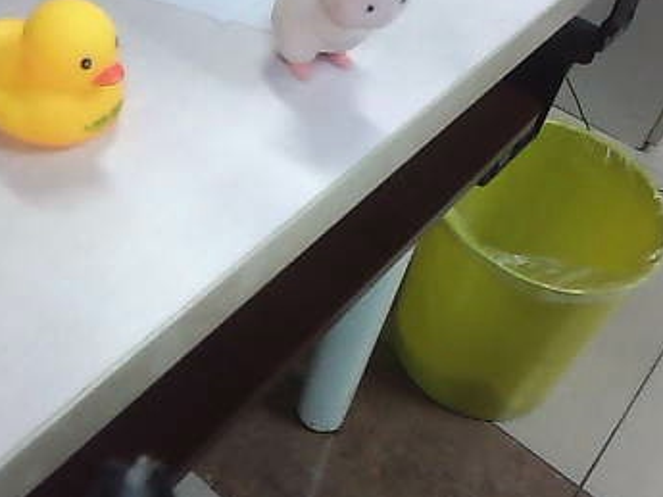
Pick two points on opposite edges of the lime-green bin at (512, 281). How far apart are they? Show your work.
Physical size ≈ 33.7 cm
Edges: (423, 387), (624, 154)
Size in pixels = √((624 - 423)² + (387 - 154)²) = 308 px
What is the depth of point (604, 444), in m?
0.989
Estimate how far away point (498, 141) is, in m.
0.387
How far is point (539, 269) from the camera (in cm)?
98.0
